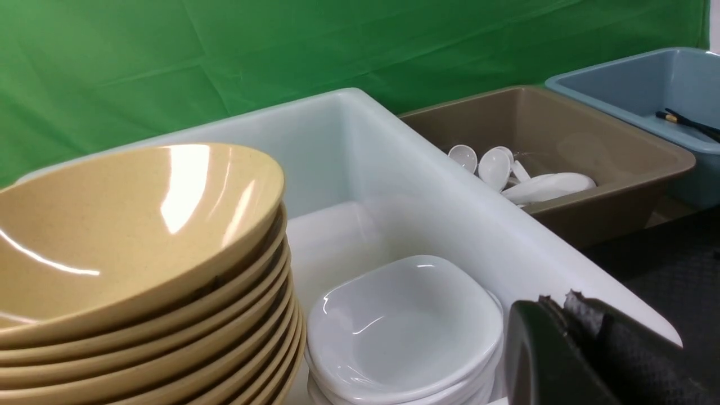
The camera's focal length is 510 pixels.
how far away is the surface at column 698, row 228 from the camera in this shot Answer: From the look of it, the surface at column 698, row 228 is 53.5 centimetres from the camera.
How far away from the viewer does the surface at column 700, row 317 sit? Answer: The estimated depth of the surface at column 700, row 317 from the camera is 43.1 centimetres.
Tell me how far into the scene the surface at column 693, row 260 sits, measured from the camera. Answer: The camera sees the surface at column 693, row 260 at a depth of 49.9 centimetres.
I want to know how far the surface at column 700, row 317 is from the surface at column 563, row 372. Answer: The direct distance between the surface at column 700, row 317 and the surface at column 563, row 372 works out to 42.7 centimetres.
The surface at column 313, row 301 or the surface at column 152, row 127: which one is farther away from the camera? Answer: Out of the surface at column 313, row 301 and the surface at column 152, row 127, the one further from the camera is the surface at column 152, row 127.
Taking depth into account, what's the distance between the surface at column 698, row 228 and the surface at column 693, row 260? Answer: Going straight from the surface at column 698, row 228 to the surface at column 693, row 260 covers 5.5 centimetres.
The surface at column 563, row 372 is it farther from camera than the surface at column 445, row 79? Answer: No
